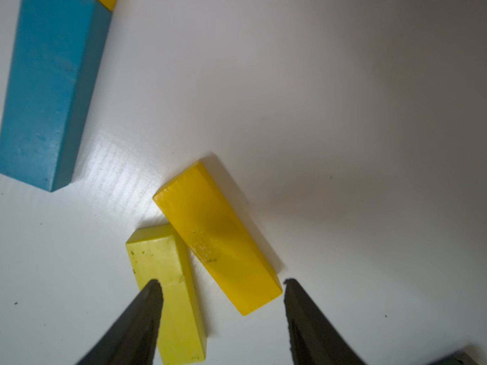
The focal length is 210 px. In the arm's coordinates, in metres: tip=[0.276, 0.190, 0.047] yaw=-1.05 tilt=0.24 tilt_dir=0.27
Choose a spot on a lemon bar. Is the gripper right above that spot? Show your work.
Lemon bar: at (164, 265)
Going straight down, the gripper lands at: (217, 255)
Offset right in the image ≈ -0.030 m
Offset up in the image ≈ -0.005 m
Image right, in the arm's axes = (cos(yaw), sin(yaw)) = (cos(-1.05), sin(-1.05)) = (0.498, -0.867)
Image up, in the arm's axes = (-sin(yaw), cos(yaw)) = (0.867, 0.498)
Move = offset right * image right + offset up * image up = -0.030 * (0.498, -0.867) + (-0.005) * (0.867, 0.498) = (-0.019, 0.024) m
New position = tip + move = (0.276, 0.190) + (-0.019, 0.024) = (0.257, 0.214) m
Distance to move = sqrt((-0.019)^2 + 0.024^2) = 0.031 m
Lined up (within 0.02 m)? 0.031 >= 0.02, so no
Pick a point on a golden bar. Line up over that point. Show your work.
Golden bar: at (218, 245)
Going straight down, the gripper lands at: (217, 255)
Offset right in the image ≈ 0.000 m
Offset up in the image ≈ 0.007 m
Image right, in the arm's axes = (cos(yaw), sin(yaw)) = (cos(-1.05), sin(-1.05)) = (0.498, -0.867)
Image up, in the arm's axes = (-sin(yaw), cos(yaw)) = (0.867, 0.498)
Move = offset right * image right + offset up * image up = 0.000 * (0.498, -0.867) + 0.007 * (0.867, 0.498) = (0.006, 0.003) m
New position = tip + move = (0.276, 0.190) + (0.006, 0.003) = (0.282, 0.193) m
Distance to move = sqrt(0.006^2 + 0.003^2) = 0.007 m
Lined up already (within 0.02 m)? 0.007 < 0.02, so yes
